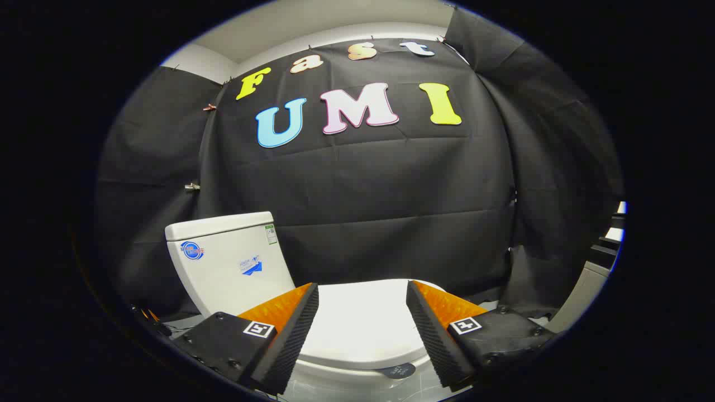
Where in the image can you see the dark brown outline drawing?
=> dark brown outline drawing not found
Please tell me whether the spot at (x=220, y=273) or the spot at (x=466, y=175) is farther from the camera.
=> spot at (x=466, y=175)
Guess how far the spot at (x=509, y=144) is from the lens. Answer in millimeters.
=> 668
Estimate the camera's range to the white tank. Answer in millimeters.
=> 334
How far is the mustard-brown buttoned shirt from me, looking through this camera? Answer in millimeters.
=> mustard-brown buttoned shirt not found
